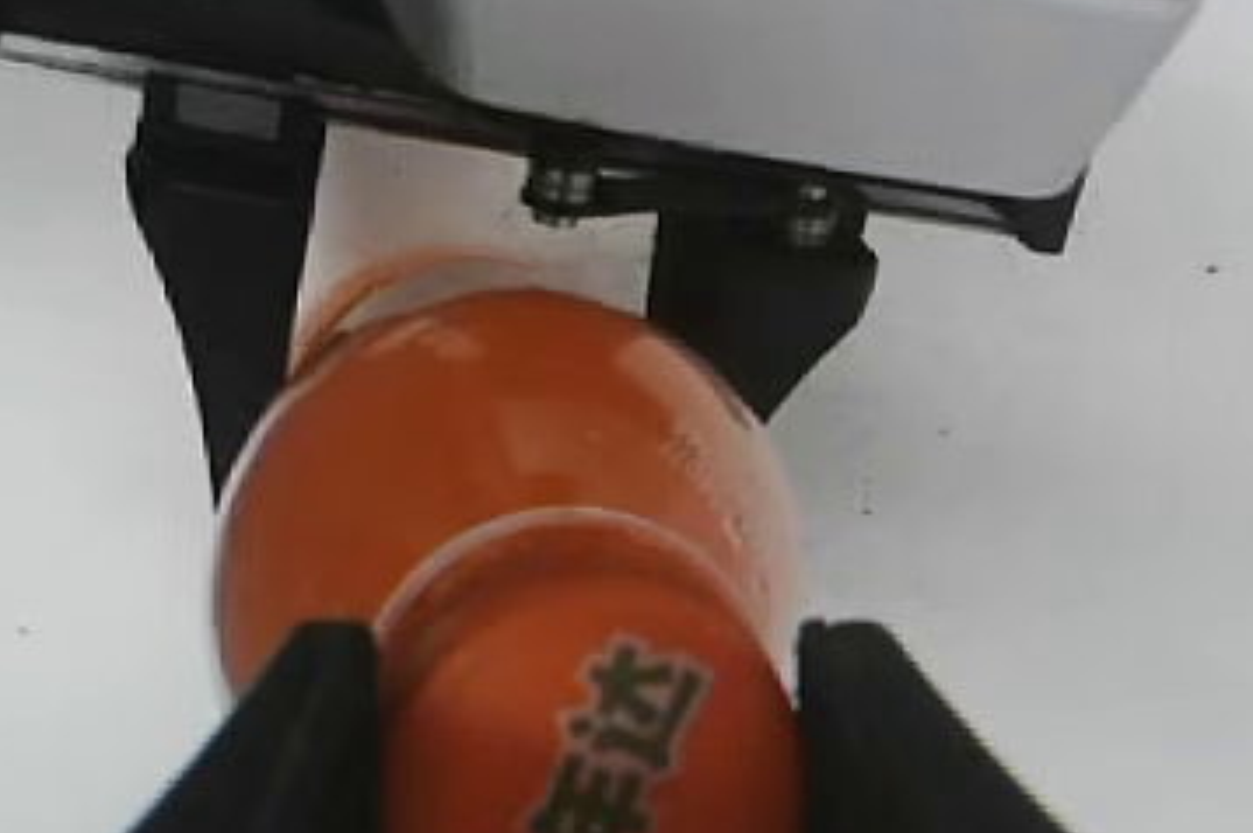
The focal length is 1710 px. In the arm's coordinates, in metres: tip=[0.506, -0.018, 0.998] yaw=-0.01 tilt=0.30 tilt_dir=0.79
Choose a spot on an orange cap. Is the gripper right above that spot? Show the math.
Orange cap: pixel (593, 806)
Where the gripper would land: (594, 756)
Gap right in the picture ≈ -0.002 m
Gap up in the picture ≈ 0.001 m
Picture right, in the arm's axes = (cos(yaw), sin(yaw)) = (cos(-0.01), sin(-0.01)) = (1.000, -0.010)
Picture up, in the arm's axes = (-sin(yaw), cos(yaw)) = (0.010, 1.000)
Move = gap right · picture right + gap up · picture up = -0.002 · (1.000, -0.010) + 0.001 · (0.010, 1.000) = (-0.002, 0.001) m
New position = tip + move = (0.506, -0.018) + (-0.002, 0.001) = (0.504, -0.017) m
Length of the move = √((-0.002)² + 0.001²) = 0.002 m
Lined up (within 0.02 m)? 0.002 < 0.02, so yes
